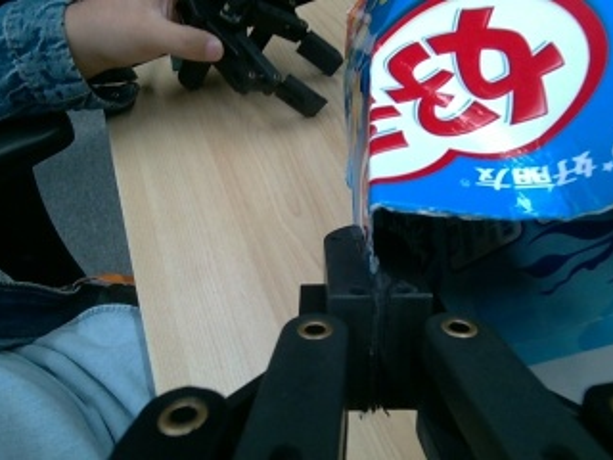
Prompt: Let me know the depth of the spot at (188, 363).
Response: 26.1cm

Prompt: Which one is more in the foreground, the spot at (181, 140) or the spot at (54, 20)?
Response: the spot at (54, 20)

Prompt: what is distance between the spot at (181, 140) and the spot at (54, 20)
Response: 12.3cm

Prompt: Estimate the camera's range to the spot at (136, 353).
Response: 30.4cm

